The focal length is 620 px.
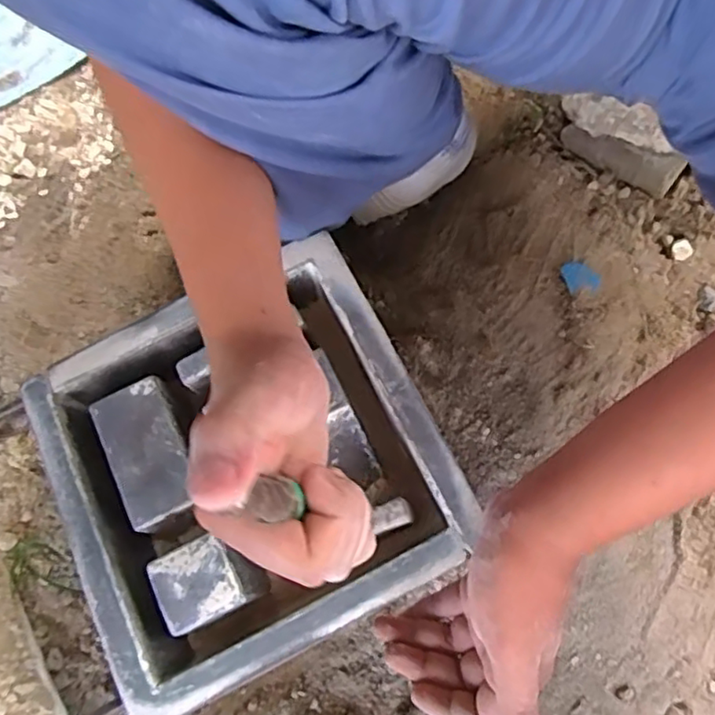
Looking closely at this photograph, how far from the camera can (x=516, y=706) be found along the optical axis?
318 mm

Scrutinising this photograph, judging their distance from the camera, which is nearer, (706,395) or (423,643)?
(706,395)

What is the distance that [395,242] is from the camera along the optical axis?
1.874 feet

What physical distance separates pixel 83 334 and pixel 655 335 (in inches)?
20.00

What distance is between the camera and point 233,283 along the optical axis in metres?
0.30

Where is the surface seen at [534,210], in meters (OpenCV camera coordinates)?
(0.161, -0.133, 0.561)

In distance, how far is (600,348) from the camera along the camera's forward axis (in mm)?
515

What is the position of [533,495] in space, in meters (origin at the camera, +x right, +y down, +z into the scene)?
(0.097, 0.076, 0.336)

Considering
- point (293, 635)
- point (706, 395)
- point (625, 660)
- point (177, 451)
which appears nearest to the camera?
point (706, 395)

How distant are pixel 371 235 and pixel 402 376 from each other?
0.22 meters

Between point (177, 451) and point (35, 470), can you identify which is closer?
point (177, 451)

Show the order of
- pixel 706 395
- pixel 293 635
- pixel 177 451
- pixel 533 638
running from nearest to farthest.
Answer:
pixel 706 395
pixel 533 638
pixel 293 635
pixel 177 451

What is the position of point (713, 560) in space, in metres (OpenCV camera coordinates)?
(0.279, 0.159, 0.474)

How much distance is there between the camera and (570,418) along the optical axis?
501mm

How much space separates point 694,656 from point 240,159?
18.53 inches

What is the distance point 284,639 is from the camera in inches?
14.32

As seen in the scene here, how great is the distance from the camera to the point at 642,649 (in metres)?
0.46

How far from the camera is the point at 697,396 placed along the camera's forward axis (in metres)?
0.29

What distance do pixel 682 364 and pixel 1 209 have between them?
2.096ft

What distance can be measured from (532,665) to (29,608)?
39.6 cm

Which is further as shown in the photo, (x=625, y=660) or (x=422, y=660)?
(x=625, y=660)

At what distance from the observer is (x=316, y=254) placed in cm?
43.9

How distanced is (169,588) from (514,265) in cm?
37.5
